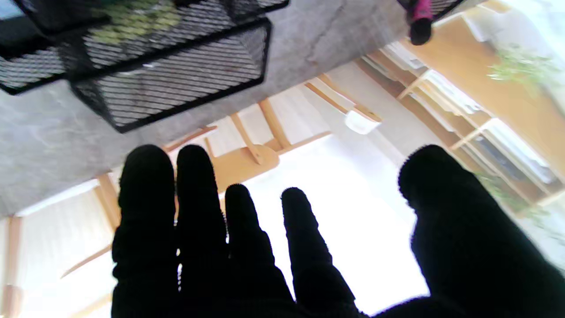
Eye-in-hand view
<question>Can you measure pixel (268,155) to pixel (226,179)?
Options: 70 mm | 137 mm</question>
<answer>70 mm</answer>
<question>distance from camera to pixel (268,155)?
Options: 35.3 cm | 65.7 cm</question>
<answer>35.3 cm</answer>
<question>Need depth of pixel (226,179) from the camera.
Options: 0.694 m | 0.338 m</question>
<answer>0.338 m</answer>
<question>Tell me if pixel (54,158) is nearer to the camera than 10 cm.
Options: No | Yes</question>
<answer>No</answer>
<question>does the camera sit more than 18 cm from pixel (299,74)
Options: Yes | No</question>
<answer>Yes</answer>
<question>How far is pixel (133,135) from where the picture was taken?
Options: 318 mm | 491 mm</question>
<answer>318 mm</answer>
